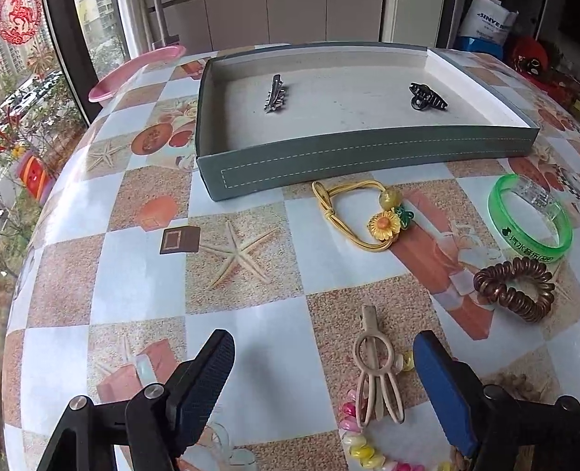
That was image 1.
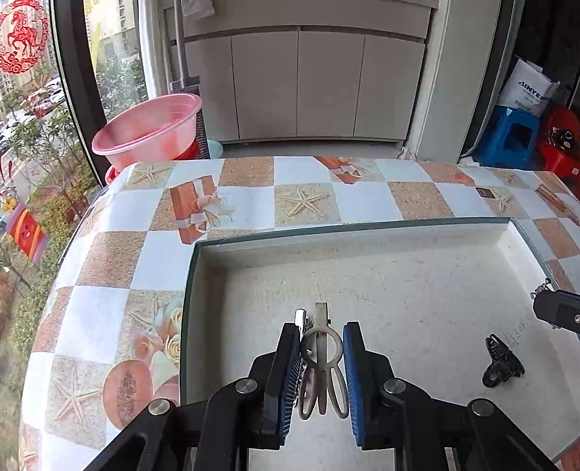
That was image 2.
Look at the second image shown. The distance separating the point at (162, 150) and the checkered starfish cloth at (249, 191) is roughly 588 mm.
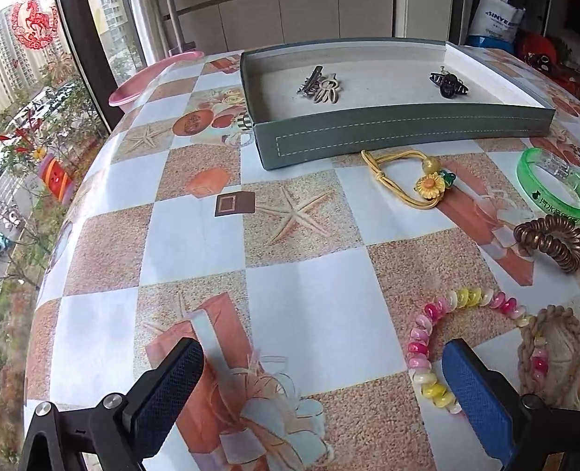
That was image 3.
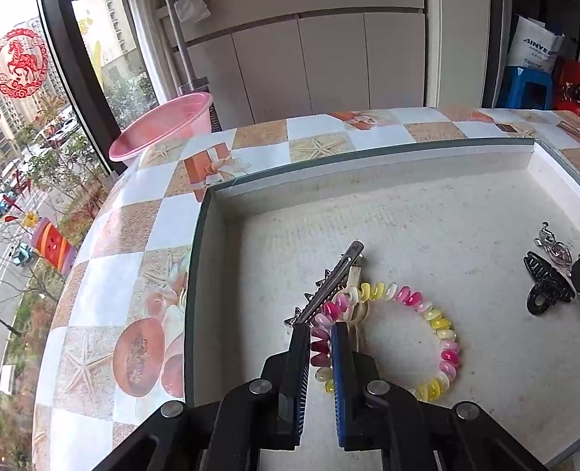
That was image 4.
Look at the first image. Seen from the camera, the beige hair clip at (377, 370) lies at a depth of 113 mm.
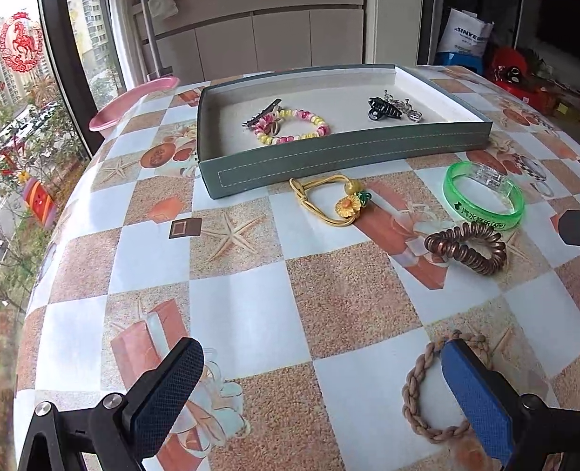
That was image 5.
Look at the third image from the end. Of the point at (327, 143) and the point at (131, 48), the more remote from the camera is the point at (131, 48).
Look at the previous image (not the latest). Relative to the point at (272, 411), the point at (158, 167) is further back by 233 mm.
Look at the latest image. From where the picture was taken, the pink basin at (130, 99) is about 1000 mm away.
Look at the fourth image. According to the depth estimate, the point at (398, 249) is 167 mm from the camera.
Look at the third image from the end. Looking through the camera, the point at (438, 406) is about 88 mm away.
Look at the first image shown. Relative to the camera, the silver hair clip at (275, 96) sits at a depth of 247 mm.
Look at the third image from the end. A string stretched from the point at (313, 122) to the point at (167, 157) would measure 125 mm.
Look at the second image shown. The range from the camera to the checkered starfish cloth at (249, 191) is 301 mm.
